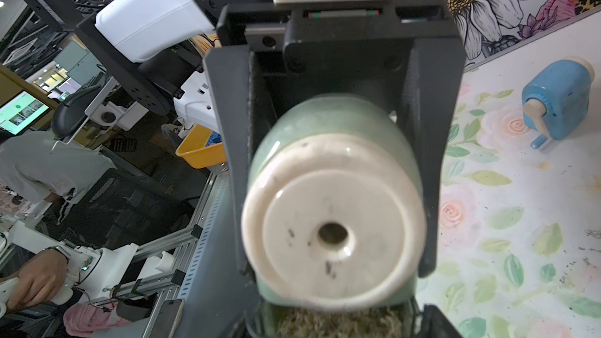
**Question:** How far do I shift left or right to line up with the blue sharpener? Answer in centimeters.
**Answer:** That's 27.4 cm right.

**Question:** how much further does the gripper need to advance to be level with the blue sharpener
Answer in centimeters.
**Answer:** About 27.9 cm, forward only.

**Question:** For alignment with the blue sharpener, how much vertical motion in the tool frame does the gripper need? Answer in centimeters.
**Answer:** About 0.3 cm up.

